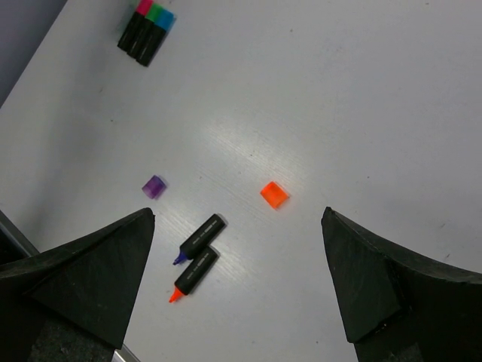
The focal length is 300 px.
Q: In terms of the image's left and right, which way does the orange cap at (273, 194) go to reach the purple cap at (153, 188)?
A: left
Q: Does forward motion of 7.8 centimeters put the gripper's fingertips on the far side of the point level with the orange cap at (273, 194)?
A: no
Q: Moving the gripper 30 centimeters ahead, are its fingertips left short of the purple cap at (153, 188)?
A: no
